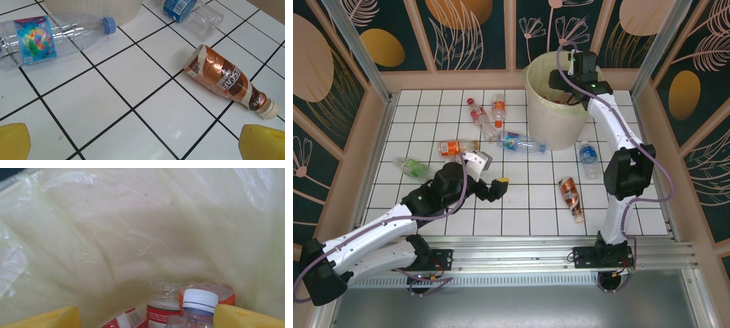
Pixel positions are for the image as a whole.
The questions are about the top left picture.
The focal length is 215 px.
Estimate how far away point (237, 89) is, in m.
0.343
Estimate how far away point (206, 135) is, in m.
0.330
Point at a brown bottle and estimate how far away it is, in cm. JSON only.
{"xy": [228, 80], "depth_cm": 34.2}
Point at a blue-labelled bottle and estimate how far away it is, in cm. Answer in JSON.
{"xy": [184, 6], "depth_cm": 44.6}
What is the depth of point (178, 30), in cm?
47.4
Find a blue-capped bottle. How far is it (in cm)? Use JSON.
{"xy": [29, 39], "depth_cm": 30.3}
